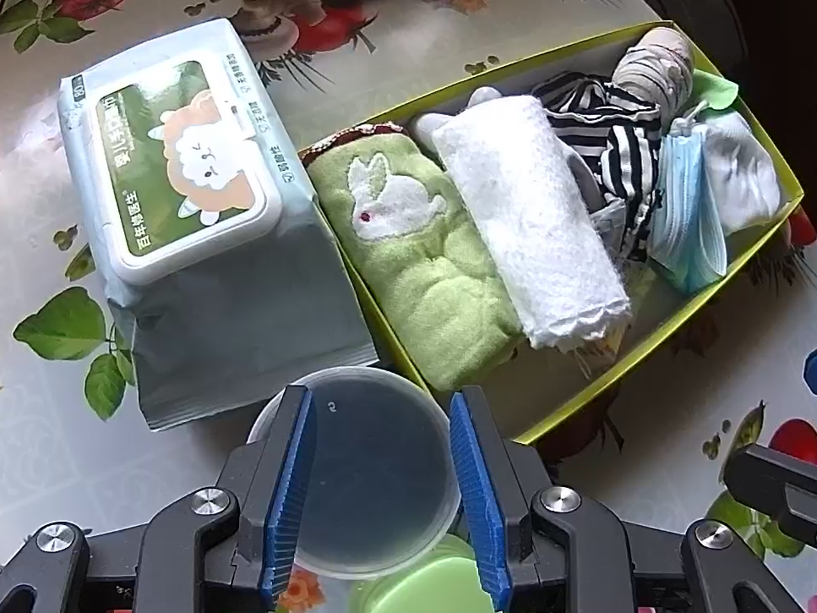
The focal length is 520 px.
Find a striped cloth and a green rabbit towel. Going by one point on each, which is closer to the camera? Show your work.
Striped cloth: pixel (595, 116), depth ≈ 24.5 cm
Green rabbit towel: pixel (393, 208), depth ≈ 20.3 cm
Depths: 20.3 < 24.5
Closer to the camera: green rabbit towel
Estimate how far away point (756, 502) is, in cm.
10.5
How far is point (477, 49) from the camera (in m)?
0.30
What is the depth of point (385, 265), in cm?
19.7
